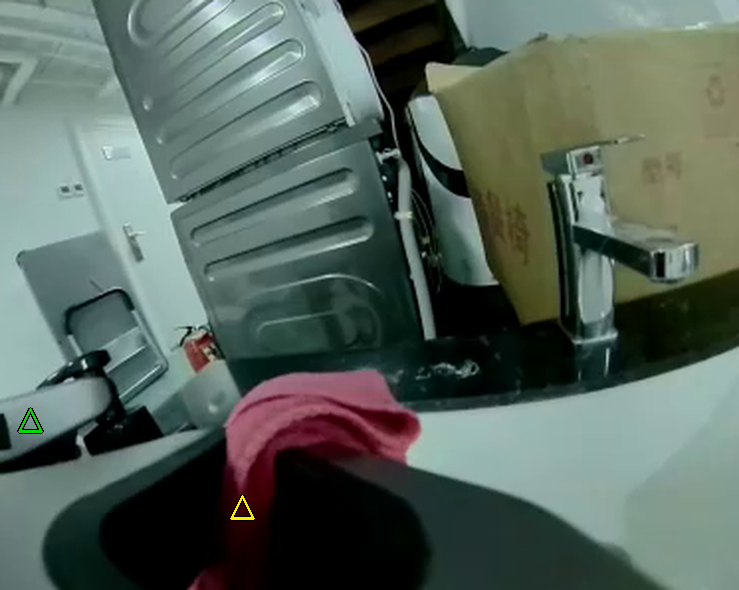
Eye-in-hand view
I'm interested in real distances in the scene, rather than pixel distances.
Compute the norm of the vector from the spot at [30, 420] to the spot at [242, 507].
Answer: The spot at [30, 420] and the spot at [242, 507] sit about 115 millimetres from each other.
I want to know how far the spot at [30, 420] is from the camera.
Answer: The z-distance from the camera to the spot at [30, 420] is 73 millimetres.
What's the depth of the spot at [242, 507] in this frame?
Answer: From the look of it, the spot at [242, 507] is 77 millimetres from the camera.
